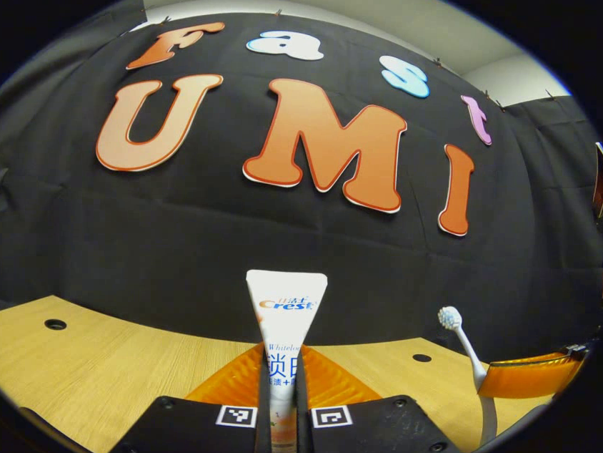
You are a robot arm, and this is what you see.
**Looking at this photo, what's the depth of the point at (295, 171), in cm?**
48.7

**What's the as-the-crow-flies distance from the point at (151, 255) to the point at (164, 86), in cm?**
49.0

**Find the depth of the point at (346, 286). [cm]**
53.2

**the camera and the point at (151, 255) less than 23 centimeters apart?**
No.

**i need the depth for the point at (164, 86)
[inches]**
15.9

